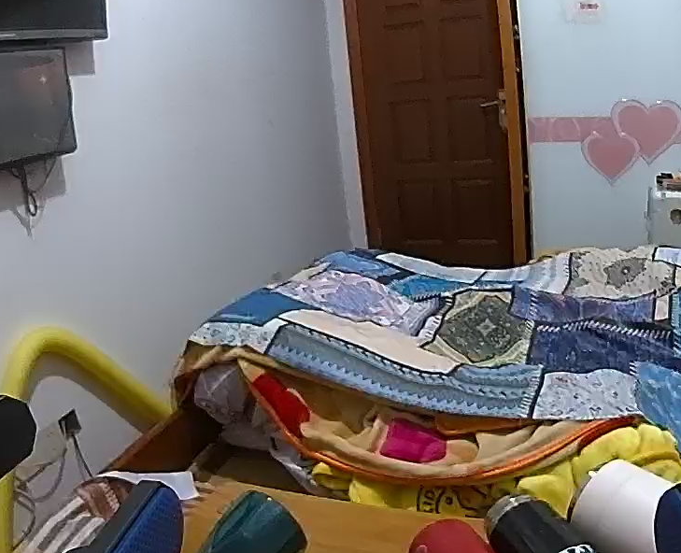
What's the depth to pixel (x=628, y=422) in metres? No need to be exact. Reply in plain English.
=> Looking through the camera, pixel (x=628, y=422) is about 0.6 metres away.
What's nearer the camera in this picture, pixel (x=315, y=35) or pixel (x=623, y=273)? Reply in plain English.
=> Of pixel (x=315, y=35) and pixel (x=623, y=273), the camera is closer to pixel (x=623, y=273).
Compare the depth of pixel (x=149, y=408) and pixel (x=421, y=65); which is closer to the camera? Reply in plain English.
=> Between pixel (x=421, y=65) and pixel (x=149, y=408), the nearer to the camera turns out to be pixel (x=149, y=408).
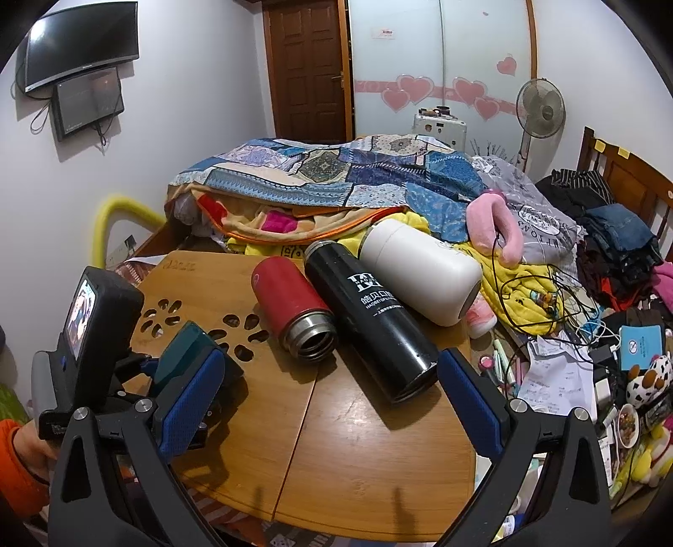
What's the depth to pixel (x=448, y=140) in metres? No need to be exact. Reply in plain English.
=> Looking through the camera, pixel (x=448, y=140) is about 1.4 metres away.
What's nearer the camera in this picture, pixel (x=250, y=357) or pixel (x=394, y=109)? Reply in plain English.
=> Of pixel (x=250, y=357) and pixel (x=394, y=109), the camera is closer to pixel (x=250, y=357).
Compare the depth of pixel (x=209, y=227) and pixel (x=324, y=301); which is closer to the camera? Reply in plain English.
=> Between pixel (x=324, y=301) and pixel (x=209, y=227), the nearer to the camera turns out to be pixel (x=324, y=301).
